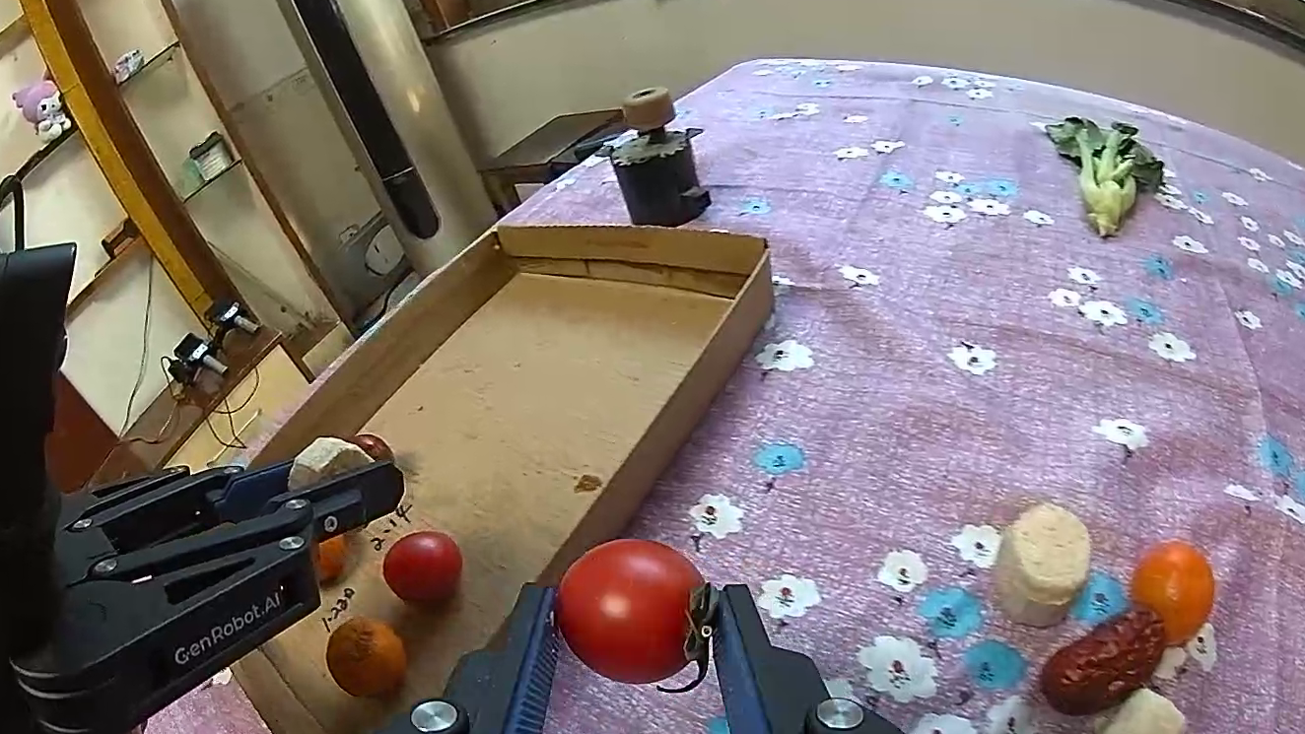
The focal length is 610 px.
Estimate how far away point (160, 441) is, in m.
1.387
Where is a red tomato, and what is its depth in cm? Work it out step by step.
Pixel: (623, 595)
Endpoints: (611, 679), (640, 539)
Size in pixels = √((640 - 611)² + (679 - 539)²) = 143 px
Real size ≈ 2.8 cm
Distance from the camera = focal length · real size / size in pixels = 610 · 2.8 / 143 = 11.9 cm
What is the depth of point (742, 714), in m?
0.087
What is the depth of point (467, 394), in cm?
32.9
